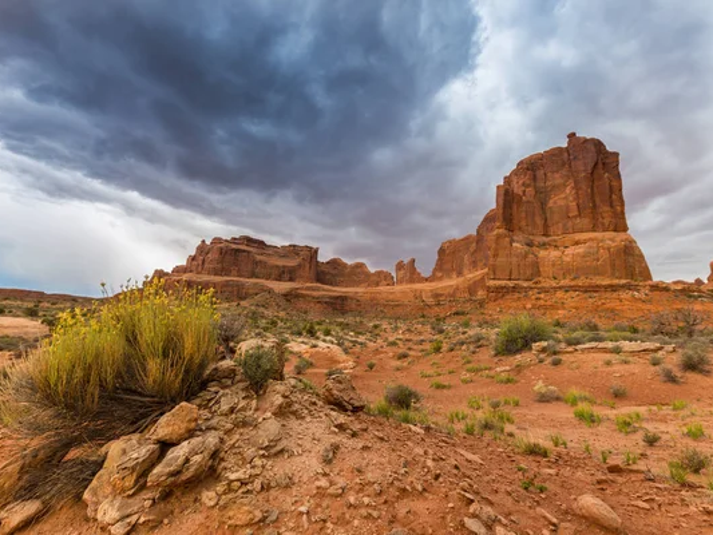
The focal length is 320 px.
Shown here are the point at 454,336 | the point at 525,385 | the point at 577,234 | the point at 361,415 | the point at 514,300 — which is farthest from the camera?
the point at 577,234

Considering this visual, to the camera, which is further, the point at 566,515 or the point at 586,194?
the point at 586,194

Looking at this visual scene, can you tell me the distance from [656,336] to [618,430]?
15.2m

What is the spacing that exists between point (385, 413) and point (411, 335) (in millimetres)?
23442

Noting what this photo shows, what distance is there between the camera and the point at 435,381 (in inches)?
523

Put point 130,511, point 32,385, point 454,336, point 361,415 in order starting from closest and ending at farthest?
point 130,511 < point 32,385 < point 361,415 < point 454,336

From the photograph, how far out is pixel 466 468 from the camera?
4.17 m

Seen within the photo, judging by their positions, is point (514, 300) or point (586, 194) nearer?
point (514, 300)

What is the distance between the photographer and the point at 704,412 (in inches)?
324

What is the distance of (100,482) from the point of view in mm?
2808

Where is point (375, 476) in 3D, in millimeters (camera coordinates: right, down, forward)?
(181, 2106, 3260)

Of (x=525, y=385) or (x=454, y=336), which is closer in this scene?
(x=525, y=385)

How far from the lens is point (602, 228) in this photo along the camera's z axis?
198 ft

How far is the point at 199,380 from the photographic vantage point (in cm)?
428

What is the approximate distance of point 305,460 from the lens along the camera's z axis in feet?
10.9

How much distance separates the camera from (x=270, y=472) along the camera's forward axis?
10.0 ft

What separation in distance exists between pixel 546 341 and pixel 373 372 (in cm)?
851

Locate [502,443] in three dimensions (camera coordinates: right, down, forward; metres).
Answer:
(2.64, 3.22, 6.03)

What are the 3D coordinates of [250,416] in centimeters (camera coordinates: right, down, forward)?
(-125, 176, 377)

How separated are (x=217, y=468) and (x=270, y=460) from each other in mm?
498

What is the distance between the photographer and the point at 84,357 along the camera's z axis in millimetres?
3427

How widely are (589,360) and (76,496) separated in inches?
636

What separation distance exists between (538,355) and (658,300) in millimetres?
39652
